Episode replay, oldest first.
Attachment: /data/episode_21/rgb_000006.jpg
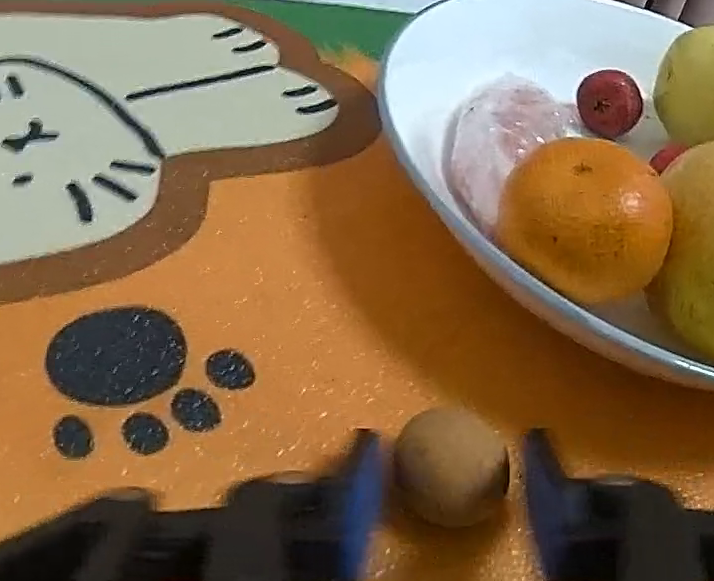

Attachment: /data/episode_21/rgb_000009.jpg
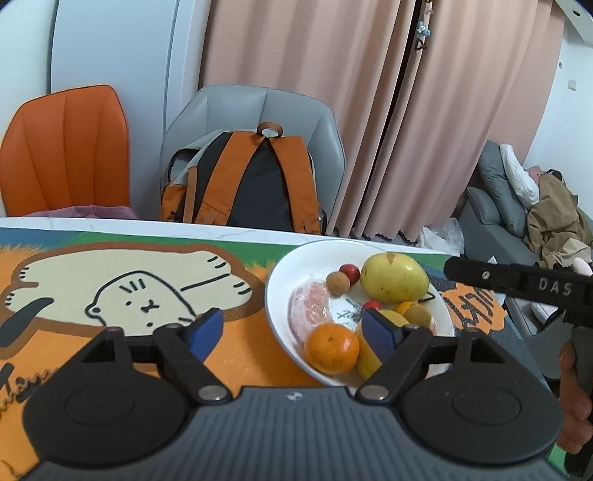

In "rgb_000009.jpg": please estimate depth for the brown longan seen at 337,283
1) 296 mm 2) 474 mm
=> 1)
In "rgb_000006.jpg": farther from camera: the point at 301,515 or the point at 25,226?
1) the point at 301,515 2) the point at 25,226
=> 2)
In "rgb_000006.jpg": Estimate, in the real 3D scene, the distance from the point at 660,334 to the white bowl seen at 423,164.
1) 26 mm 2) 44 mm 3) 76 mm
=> 3)
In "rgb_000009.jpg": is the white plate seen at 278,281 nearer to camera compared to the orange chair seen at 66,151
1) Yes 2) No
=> 1)
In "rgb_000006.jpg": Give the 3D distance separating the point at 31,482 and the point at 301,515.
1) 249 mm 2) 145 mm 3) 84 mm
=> 3)
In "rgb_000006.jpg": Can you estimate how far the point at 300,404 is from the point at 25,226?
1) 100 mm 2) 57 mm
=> 1)
